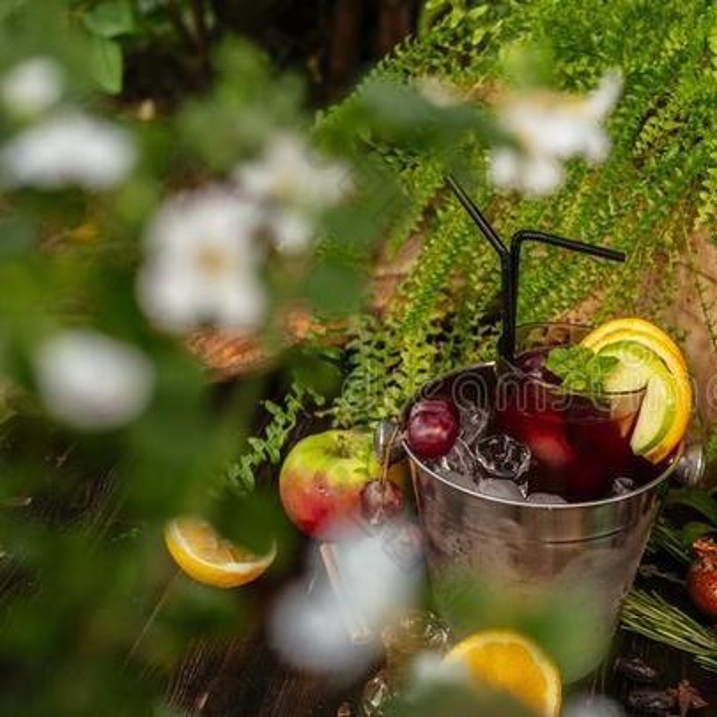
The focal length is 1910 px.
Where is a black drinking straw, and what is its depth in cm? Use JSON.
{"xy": [516, 261], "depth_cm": 107.9}
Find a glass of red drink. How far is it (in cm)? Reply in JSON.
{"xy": [567, 422], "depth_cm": 107.7}
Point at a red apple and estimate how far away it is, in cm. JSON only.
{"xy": [328, 478], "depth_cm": 119.1}
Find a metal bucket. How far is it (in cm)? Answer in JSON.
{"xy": [531, 544], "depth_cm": 107.1}
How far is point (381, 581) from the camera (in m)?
1.141
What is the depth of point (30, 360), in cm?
54.9
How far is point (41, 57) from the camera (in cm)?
57.3
